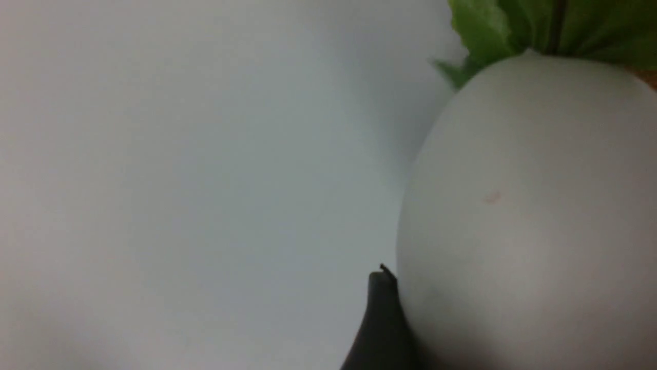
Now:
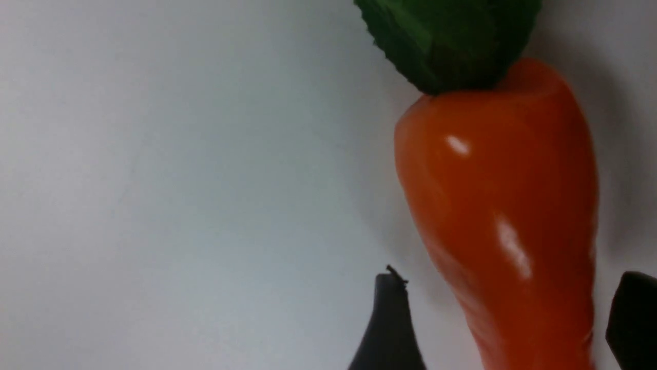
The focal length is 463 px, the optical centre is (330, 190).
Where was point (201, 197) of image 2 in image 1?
[369, 217]
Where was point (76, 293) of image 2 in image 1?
[295, 274]
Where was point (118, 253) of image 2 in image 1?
[323, 249]
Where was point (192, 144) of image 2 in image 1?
[368, 189]
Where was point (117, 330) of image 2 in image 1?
[314, 298]
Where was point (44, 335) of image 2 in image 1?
[271, 302]
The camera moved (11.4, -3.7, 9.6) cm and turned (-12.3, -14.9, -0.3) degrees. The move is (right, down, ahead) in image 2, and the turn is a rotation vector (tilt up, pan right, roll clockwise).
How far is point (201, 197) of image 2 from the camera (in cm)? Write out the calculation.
In image 1: (369, 217)
Lens distortion: small
Corrected for the turn = (369, 217) rotated by (12.3, 14.9, 0.3) degrees = (498, 116)
Shift in x = 498 - 201 = 297 px
Pixels from centre = 498 - 330 = 168 px
Depth = (focal length * move right - pixels from centre * move ahead) / shift = (463 * 11.4 - 168 * 9.6) / 297 = (5278.2 - 1612.8) / 297 = 3665.4 / 297 = 12.3 cm
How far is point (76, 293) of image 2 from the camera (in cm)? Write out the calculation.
In image 1: (295, 274)
Lens distortion: small
Corrected for the turn = (295, 274) rotated by (12.3, 14.9, 0.3) degrees = (416, 174)
Shift in x = 416 - 76 = 340 px
Pixels from centre = 416 - 330 = 86 px
Depth = (focal length * move right - pixels from centre * move ahead) / shift = (463 * 11.4 - 86 * 9.6) / 340 = (5278.2 - 825.6) / 340 = 4452.6 / 340 = 13.1 cm
